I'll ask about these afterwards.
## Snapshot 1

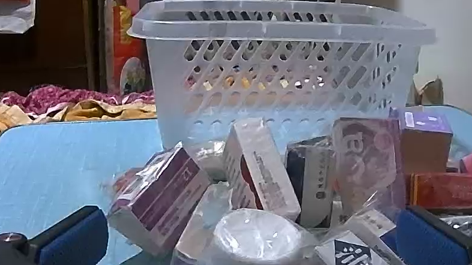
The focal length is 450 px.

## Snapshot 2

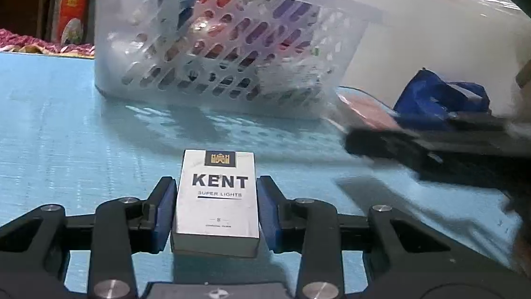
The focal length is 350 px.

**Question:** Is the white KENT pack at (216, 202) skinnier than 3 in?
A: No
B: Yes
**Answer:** B: Yes

